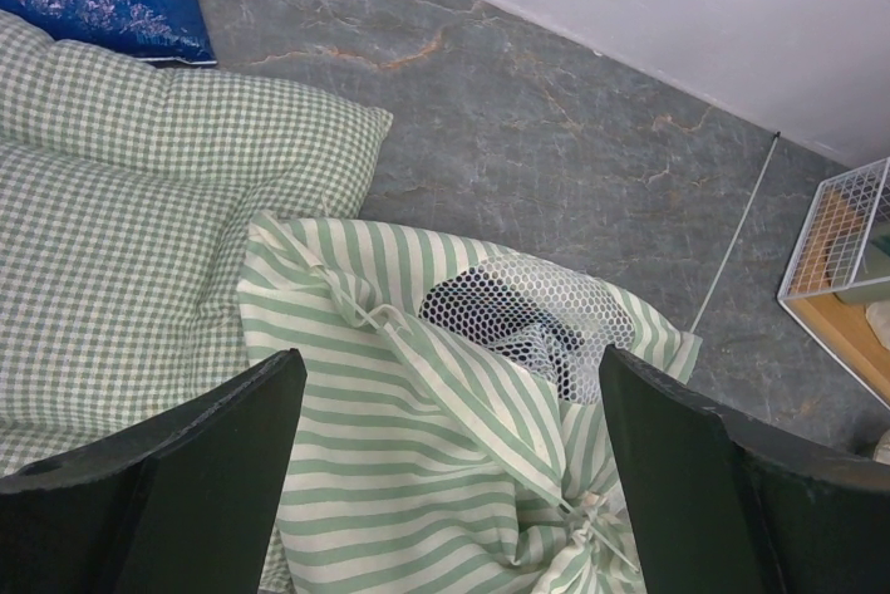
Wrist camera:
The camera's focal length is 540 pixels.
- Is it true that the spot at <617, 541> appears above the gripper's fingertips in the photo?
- No.
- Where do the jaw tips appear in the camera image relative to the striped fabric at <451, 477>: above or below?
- The jaw tips appear above the striped fabric at <451, 477> in the camera image.
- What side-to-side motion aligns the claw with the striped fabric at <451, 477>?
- It comes to 0.3 cm left.
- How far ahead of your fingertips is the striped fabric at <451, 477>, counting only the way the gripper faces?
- About 6.2 cm.
